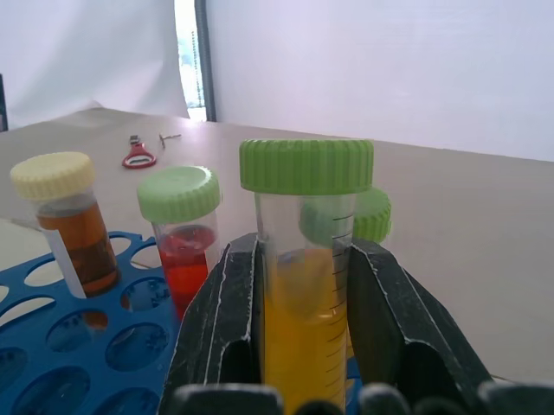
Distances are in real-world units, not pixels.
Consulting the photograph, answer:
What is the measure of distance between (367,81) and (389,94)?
5.9 cm

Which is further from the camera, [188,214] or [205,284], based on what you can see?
[188,214]

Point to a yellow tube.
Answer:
[305,285]

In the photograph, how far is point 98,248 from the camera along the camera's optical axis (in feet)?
0.619

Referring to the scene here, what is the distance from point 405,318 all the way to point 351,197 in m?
0.031

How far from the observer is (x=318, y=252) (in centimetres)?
8.2

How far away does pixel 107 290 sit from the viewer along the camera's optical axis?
0.199m

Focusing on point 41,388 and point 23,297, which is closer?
point 41,388

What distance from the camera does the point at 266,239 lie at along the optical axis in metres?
0.086

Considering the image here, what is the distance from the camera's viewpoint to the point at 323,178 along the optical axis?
7.5 cm

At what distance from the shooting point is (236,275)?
2.84 inches

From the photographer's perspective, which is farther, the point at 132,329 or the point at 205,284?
the point at 132,329

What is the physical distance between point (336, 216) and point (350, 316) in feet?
0.094

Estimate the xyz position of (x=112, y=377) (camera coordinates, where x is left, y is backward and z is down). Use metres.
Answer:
(0.069, -0.146, 0.074)

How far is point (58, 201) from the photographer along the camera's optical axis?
0.549 ft

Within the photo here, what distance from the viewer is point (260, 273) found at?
0.083 metres

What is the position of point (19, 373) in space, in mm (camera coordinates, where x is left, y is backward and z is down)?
(116, -155, 76)

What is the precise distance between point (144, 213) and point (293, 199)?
3.62 inches
